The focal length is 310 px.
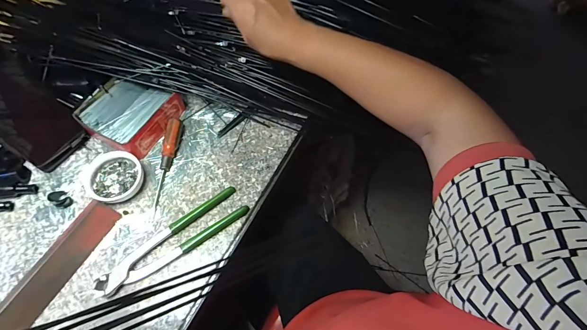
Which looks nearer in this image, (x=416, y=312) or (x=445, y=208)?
(x=416, y=312)

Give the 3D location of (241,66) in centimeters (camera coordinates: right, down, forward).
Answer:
(-8.2, -15.5, 48.2)

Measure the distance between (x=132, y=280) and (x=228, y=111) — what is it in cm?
28.1

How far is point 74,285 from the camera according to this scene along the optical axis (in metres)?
0.383

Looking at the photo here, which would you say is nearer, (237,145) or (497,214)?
(497,214)

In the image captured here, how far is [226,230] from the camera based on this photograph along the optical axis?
419mm

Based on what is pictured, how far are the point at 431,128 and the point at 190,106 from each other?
371 mm

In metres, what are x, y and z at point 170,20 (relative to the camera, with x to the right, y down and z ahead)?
(-0.189, -0.221, 0.471)

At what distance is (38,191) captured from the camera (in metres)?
0.433

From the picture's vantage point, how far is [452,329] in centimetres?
21.3

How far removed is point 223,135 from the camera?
1.595 feet

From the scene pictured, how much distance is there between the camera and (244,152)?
47.5cm

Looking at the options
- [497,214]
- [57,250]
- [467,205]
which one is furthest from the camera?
[57,250]

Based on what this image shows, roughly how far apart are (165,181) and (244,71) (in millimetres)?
206

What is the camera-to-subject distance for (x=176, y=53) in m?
0.470

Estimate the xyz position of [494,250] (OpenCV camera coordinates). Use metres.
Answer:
(0.147, 0.062, 0.224)

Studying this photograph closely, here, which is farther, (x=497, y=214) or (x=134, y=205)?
(x=134, y=205)

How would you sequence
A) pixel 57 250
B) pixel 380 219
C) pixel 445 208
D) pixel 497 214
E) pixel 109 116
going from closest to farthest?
pixel 497 214 → pixel 445 208 → pixel 57 250 → pixel 109 116 → pixel 380 219

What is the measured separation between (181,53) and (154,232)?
0.268 m

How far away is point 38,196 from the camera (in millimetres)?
431

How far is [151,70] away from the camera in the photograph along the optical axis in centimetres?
45.9

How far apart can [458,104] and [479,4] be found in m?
0.382

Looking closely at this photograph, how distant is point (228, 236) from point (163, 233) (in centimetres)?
8.8
